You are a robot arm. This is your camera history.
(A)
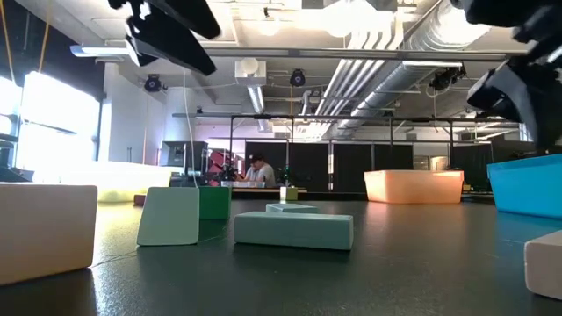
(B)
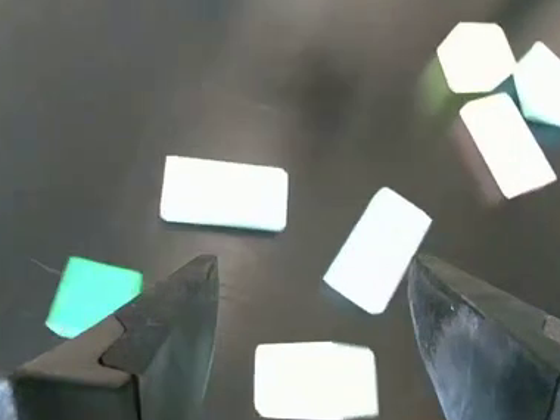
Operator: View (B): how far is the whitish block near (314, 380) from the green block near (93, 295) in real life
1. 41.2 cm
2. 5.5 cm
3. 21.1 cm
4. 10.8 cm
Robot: 4.
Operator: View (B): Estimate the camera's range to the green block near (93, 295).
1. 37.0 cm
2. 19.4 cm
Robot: 2.
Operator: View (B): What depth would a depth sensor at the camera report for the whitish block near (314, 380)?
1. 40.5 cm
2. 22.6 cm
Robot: 2.
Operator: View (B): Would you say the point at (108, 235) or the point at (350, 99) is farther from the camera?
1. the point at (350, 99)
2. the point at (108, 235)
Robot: 1.
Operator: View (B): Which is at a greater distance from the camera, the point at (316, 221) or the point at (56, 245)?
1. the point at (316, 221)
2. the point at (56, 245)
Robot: 1.
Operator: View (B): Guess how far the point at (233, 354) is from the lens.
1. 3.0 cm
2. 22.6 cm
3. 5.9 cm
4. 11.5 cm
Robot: 2.
